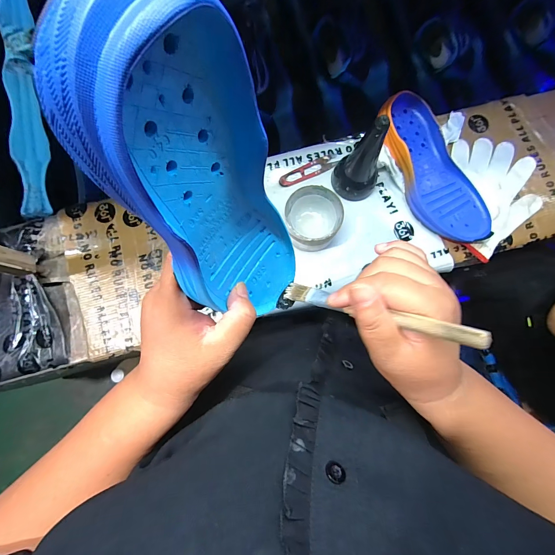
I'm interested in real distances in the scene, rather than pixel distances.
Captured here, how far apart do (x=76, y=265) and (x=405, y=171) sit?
523 millimetres

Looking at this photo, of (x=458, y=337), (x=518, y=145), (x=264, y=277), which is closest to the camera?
(x=458, y=337)

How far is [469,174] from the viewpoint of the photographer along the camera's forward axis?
48.4 centimetres

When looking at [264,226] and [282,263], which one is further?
[282,263]

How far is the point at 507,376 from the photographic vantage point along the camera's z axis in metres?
0.65

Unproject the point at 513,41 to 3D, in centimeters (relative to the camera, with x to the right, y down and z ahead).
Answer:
(46.8, -46.7, 58.9)

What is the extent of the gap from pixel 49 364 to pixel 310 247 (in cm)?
42.1

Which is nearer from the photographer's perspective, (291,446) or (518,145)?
(291,446)

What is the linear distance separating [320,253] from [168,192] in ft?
1.15

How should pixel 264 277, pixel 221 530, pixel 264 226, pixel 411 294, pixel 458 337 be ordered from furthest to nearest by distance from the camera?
pixel 264 277 → pixel 264 226 → pixel 411 294 → pixel 458 337 → pixel 221 530

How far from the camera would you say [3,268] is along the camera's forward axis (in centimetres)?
37.1

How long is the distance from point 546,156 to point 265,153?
0.58m

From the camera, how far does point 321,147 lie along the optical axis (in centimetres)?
49.1

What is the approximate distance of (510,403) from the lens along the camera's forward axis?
9.62 inches

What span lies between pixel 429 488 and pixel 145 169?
0.23m

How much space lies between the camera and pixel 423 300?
193 mm

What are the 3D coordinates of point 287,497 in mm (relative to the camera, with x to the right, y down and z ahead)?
(5, 117, 158)

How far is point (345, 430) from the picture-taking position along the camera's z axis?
19.5cm

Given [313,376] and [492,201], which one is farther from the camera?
[492,201]

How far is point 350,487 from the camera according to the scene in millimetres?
169

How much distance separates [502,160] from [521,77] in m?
0.26

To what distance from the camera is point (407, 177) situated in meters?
0.45

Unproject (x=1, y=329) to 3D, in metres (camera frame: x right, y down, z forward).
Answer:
(-0.412, 0.077, 0.445)
